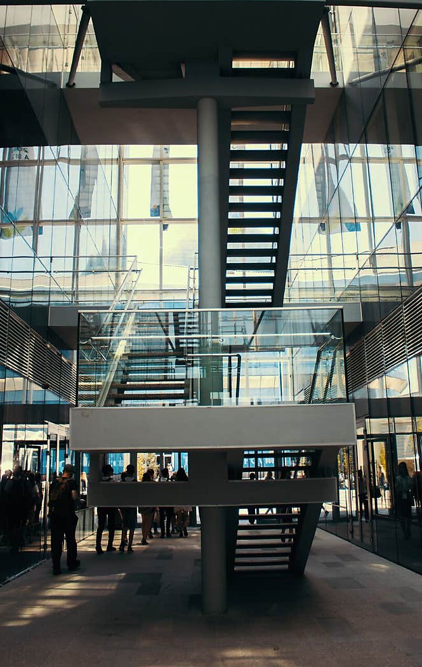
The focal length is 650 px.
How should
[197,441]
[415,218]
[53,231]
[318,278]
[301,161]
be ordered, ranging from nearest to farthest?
[197,441] < [415,218] < [53,231] < [318,278] < [301,161]

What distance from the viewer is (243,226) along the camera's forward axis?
13.7 metres

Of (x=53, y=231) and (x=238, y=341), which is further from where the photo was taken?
(x=53, y=231)

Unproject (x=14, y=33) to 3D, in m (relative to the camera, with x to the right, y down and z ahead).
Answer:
(-3.60, -5.49, 11.73)

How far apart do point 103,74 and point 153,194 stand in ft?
61.5

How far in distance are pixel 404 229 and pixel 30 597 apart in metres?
8.72

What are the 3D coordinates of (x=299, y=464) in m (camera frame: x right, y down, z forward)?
(1.52, 2.25, 11.26)

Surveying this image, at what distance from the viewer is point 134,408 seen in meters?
7.84

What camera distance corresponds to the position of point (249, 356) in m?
8.27

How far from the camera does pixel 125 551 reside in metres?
15.5

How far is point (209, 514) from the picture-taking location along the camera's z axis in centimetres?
946

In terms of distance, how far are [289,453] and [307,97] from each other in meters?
6.30

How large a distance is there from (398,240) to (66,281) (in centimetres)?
795

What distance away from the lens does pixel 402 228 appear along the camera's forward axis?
1155 cm

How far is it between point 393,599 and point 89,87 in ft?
39.3

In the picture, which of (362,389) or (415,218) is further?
(362,389)

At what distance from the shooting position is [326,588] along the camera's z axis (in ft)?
35.6

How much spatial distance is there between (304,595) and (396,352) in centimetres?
456

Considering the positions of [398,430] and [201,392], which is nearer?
[201,392]

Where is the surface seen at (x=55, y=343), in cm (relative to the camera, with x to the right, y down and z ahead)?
(-363, 24, 1535)

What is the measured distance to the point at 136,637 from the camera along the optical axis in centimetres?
807

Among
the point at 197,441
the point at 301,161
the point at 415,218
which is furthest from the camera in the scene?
the point at 301,161

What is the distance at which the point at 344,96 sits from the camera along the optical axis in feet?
49.2
